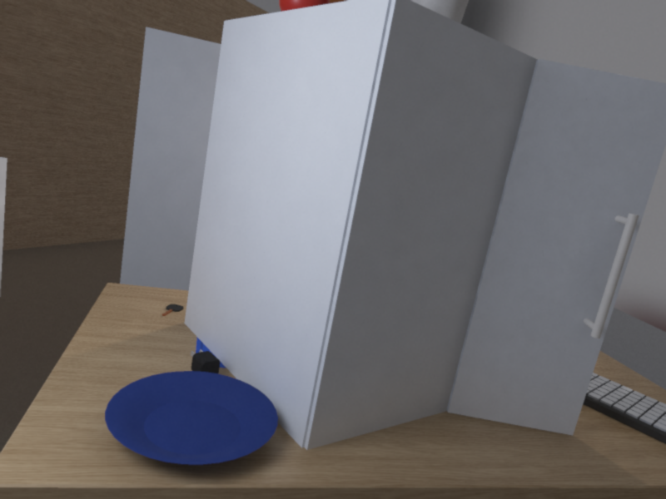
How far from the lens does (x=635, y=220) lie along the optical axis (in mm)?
595

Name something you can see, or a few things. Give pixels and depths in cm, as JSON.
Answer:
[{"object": "plate", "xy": [191, 417], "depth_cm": 56.6}, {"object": "plug", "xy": [205, 362], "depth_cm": 65.2}]

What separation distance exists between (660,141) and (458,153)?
261 mm

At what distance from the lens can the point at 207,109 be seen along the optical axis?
3.749ft

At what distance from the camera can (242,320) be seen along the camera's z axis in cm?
66.8

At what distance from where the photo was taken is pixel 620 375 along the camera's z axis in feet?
3.179

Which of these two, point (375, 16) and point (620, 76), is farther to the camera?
point (620, 76)

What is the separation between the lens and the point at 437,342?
642 millimetres

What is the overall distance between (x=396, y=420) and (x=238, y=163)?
0.397 metres

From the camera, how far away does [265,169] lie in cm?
62.9

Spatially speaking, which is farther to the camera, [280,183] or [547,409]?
[547,409]

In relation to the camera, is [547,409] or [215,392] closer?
[215,392]

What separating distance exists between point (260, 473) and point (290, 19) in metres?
0.501

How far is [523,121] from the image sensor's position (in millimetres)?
609

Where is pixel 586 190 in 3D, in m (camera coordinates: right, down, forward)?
(0.314, -0.073, 0.624)

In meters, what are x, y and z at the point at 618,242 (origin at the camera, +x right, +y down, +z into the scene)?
(0.360, -0.009, 0.636)

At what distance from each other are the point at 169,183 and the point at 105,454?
77.8 centimetres

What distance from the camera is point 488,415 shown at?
0.690 metres
